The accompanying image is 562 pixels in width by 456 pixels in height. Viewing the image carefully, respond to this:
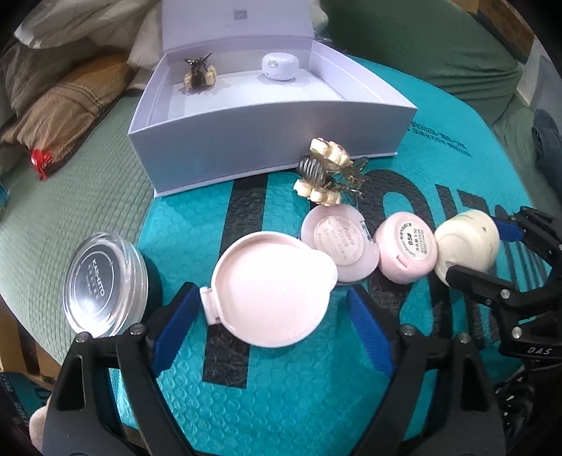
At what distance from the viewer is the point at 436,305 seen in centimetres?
11.9

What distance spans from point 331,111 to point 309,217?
72 mm

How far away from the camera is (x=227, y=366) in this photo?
0.095 meters

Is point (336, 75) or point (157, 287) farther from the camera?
point (336, 75)

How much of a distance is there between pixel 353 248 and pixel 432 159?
0.605ft

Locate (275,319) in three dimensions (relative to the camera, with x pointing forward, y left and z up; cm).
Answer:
(9.3, 0.0, -4.4)

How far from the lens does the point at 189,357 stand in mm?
95

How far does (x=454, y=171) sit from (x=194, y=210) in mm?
295

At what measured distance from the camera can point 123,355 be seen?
5.0cm

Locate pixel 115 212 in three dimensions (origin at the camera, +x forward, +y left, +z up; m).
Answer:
(0.140, 0.128, 0.010)

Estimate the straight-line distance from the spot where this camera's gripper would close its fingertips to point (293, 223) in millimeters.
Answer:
40

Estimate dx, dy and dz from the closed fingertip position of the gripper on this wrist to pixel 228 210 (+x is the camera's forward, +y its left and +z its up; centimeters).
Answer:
(1.2, 3.0, 4.4)

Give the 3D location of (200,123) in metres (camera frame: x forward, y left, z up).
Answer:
(0.107, 0.041, 0.057)

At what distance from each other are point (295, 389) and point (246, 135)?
150 millimetres

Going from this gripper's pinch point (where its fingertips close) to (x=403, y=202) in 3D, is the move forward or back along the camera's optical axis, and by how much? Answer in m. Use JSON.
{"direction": "forward", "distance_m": 0.032}

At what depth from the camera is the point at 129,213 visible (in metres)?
0.141

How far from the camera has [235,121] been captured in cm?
11.4

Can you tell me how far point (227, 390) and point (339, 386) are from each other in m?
0.061

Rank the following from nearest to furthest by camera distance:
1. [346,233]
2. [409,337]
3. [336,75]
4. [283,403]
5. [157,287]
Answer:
[409,337] < [283,403] < [157,287] < [346,233] < [336,75]

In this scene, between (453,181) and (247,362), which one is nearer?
(247,362)

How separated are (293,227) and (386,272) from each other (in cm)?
6.9

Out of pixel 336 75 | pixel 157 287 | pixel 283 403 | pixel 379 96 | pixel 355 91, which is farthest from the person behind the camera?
pixel 336 75

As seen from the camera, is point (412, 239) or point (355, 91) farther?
point (355, 91)

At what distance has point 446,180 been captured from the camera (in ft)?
0.605

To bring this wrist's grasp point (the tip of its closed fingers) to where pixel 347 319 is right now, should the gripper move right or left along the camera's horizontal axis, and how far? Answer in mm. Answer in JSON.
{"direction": "right", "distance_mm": 43}

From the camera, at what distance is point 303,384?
92mm

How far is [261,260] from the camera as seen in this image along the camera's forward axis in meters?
0.107
